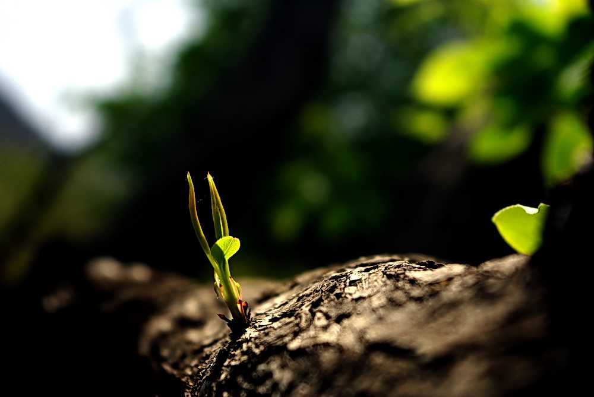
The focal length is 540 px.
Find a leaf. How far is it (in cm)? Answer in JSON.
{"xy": [522, 226], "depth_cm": 18.1}
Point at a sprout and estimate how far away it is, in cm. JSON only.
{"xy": [221, 256], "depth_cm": 17.4}
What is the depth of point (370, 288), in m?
0.174
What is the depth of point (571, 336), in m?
0.123
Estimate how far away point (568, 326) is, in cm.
12.6
